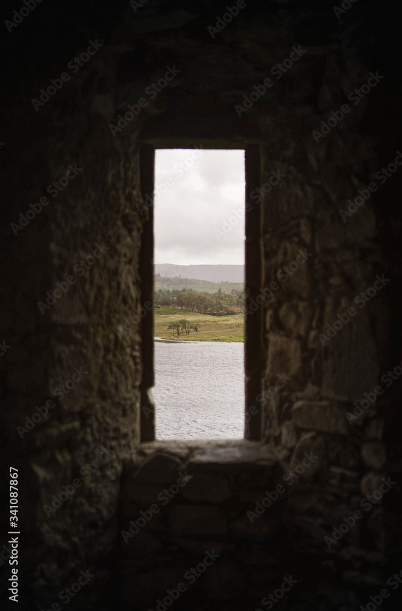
Judging from the image, the rough stone block at (197, 520) is about 0.22 meters long.
The maximum extent of the stone window frame is roughly 1.24 meters.
The width of the stone window frame is 0.50 meters.
Along its longest axis, the window sill measures 0.57 meters.
